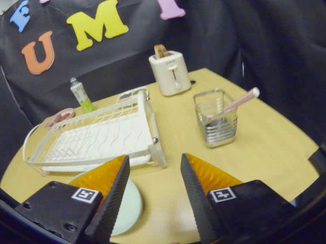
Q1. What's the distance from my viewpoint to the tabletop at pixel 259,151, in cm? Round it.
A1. Around 21 cm.

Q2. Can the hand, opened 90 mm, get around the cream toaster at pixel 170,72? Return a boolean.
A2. false

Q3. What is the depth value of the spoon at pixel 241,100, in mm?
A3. Its depth is about 199 mm.

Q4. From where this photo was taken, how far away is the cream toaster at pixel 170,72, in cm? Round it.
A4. That's 51 cm.

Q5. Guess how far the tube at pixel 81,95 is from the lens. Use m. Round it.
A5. 0.60 m, roughly.

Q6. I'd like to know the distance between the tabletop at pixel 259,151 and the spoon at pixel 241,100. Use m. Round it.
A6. Just about 0.14 m.

